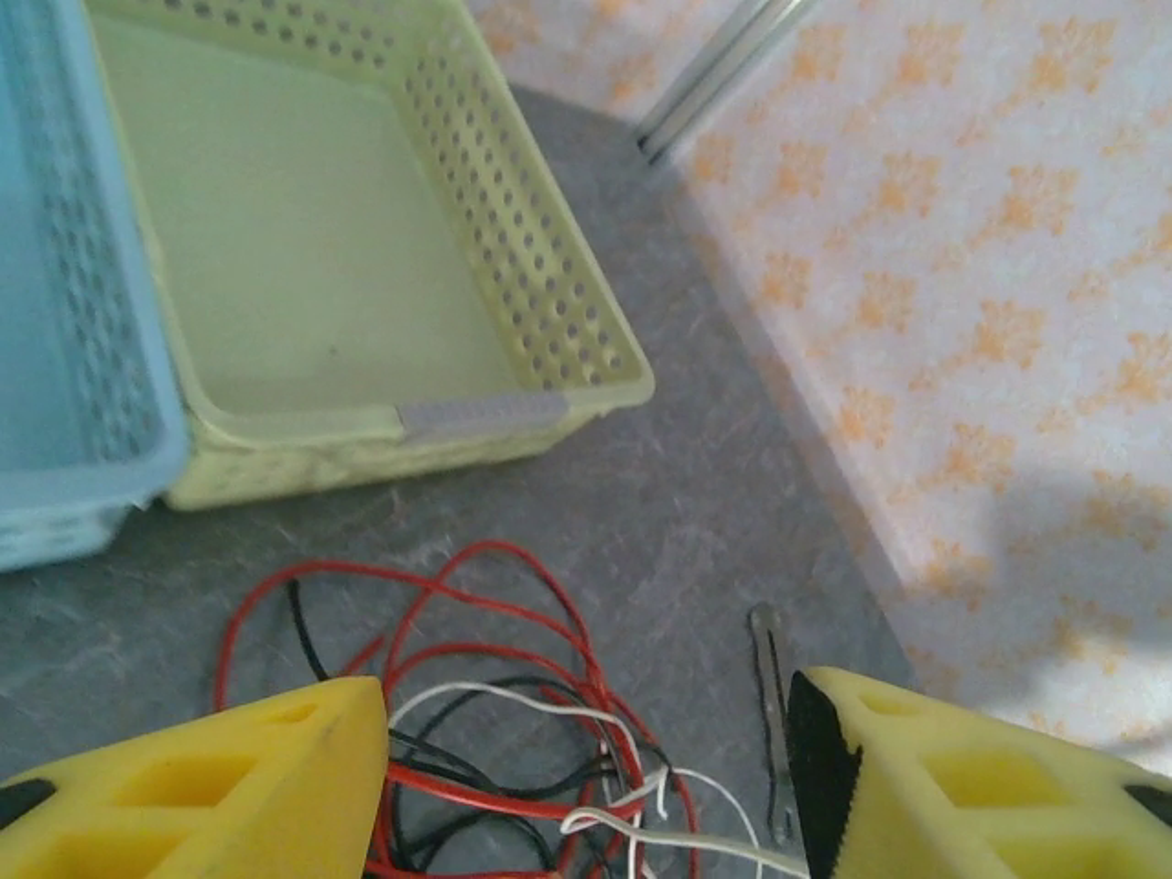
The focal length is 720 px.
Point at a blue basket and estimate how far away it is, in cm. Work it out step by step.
Location: (92, 412)
Endpoints: (93, 54), (93, 552)
Span in the image = 552 - 54 = 498 px
Actual span ≈ 16.4 cm
Depth = focal length · actual span / span in the image = 720 · 16.4 / 498 = 23.7 cm
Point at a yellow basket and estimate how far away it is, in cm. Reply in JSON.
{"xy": [389, 301], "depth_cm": 37.9}
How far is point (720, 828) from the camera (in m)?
0.350
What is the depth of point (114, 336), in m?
0.221
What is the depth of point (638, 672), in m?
0.365
